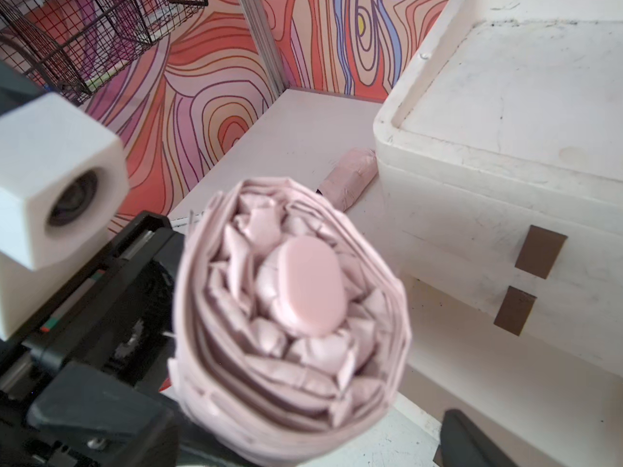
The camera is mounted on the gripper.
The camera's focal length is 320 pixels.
Does the bottom drawer at 582,426 lie closer than 210 mm to the tips of the claw? Return a boolean. Answer: False
